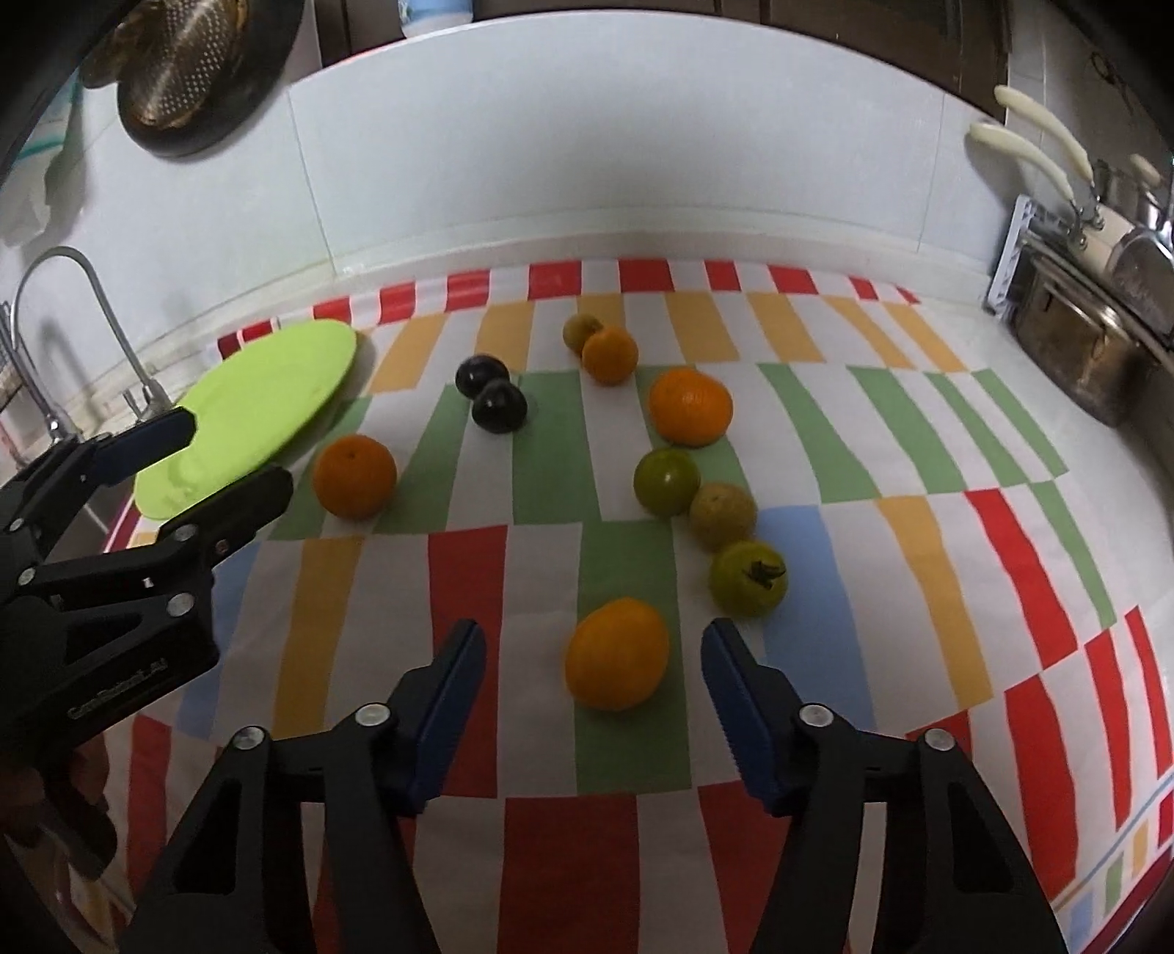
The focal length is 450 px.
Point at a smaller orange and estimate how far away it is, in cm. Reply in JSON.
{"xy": [616, 652], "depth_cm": 12.7}
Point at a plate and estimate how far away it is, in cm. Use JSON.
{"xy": [257, 410], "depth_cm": 26.4}
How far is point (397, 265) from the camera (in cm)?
32.3
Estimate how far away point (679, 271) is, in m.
0.34
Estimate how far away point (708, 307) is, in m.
0.31
